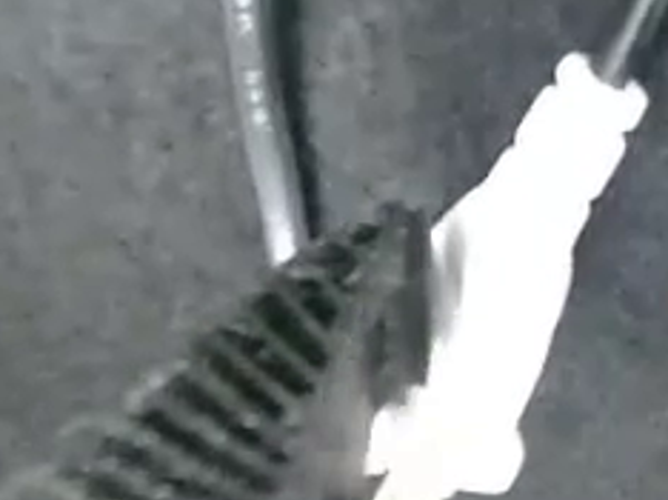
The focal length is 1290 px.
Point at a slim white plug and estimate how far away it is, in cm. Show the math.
Location: (492, 315)
Edge pixels: (428, 294), (552, 337)
Span in pixels = sqrt((552 - 428)^2 + (337 - 294)^2) = 131 px
Physical span: about 1.3 cm
Depth = focal length * physical span / span in pixels = 1290 * 1.3 / 131 = 12.8 cm
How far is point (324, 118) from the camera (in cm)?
12.8
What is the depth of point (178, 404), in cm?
10.1
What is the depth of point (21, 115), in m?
0.13
